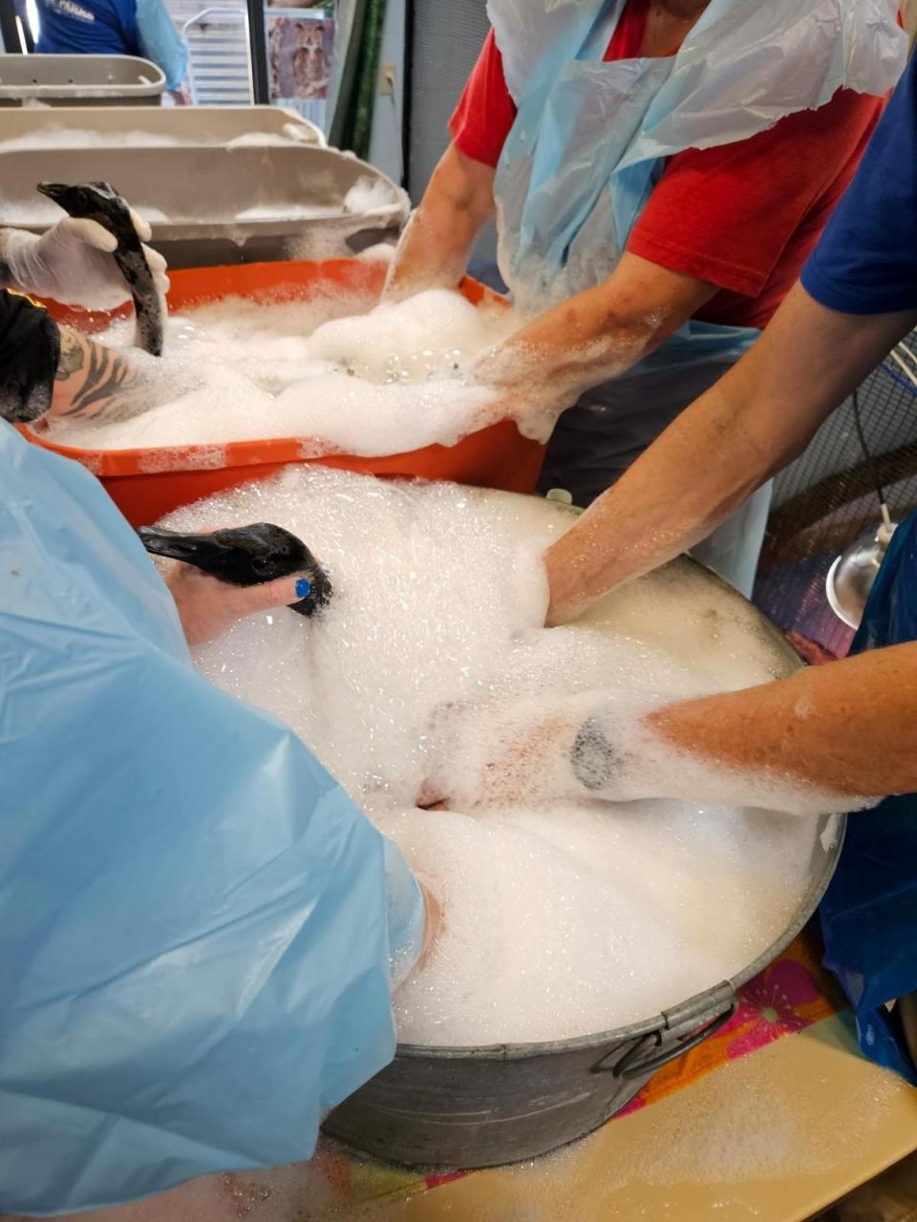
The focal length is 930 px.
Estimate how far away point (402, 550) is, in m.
1.159
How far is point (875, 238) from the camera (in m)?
0.874
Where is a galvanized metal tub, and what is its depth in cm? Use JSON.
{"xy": [564, 1070], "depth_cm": 75.4}
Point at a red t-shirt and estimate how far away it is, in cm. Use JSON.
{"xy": [713, 187], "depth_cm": 106.4}
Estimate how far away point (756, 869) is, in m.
0.903
